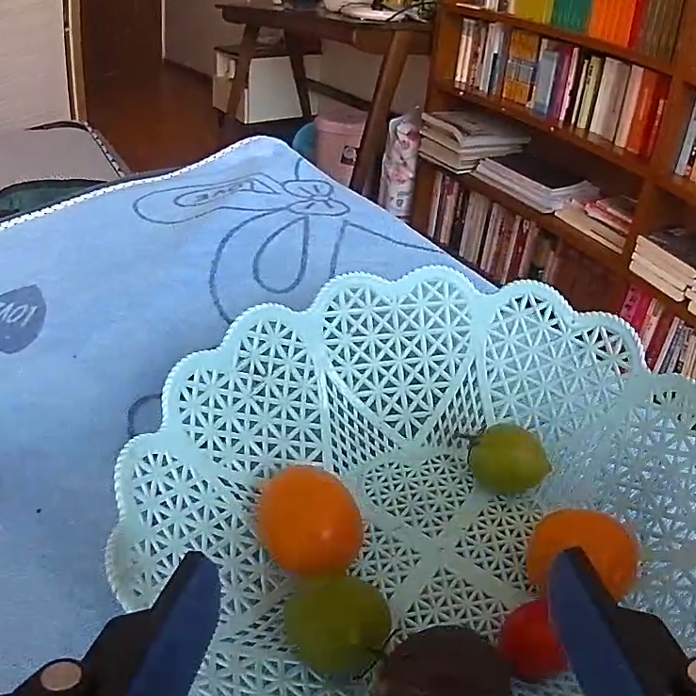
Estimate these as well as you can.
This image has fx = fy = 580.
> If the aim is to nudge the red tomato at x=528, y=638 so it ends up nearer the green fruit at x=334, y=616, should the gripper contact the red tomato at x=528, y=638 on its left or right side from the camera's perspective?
right
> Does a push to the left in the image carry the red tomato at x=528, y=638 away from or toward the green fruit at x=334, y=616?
toward
